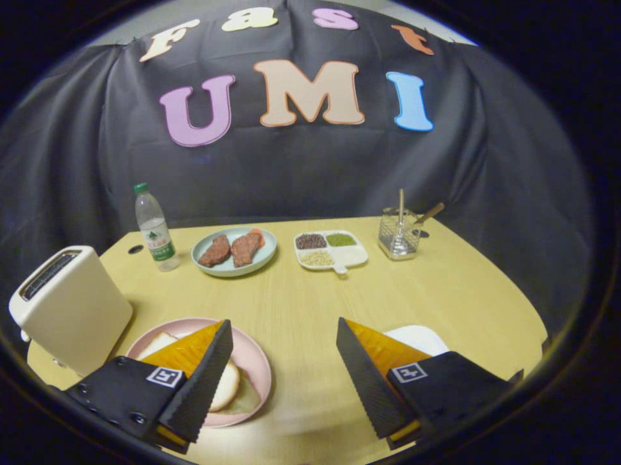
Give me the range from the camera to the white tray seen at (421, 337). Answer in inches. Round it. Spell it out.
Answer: ten inches
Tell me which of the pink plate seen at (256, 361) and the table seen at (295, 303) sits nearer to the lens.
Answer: the pink plate
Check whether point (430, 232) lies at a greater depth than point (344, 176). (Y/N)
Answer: N
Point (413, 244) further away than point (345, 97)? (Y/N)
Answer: N
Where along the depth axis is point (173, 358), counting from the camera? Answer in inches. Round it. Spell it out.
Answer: three inches
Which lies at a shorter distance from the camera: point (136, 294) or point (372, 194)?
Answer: point (136, 294)
